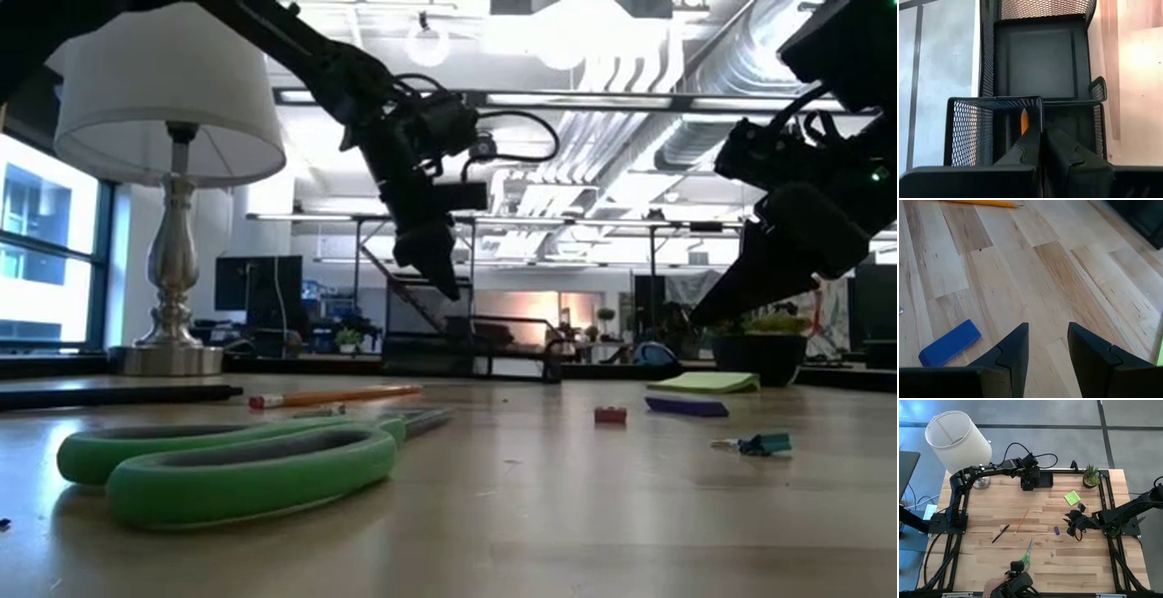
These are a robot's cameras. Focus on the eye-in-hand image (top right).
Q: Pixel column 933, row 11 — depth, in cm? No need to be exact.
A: about 147 cm
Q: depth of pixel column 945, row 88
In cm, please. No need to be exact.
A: about 134 cm
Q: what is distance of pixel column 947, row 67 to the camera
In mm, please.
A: about 1348 mm
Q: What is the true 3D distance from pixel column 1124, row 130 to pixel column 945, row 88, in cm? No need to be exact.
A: about 138 cm
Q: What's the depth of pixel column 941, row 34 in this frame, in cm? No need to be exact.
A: about 141 cm
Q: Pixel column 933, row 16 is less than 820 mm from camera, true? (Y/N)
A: N
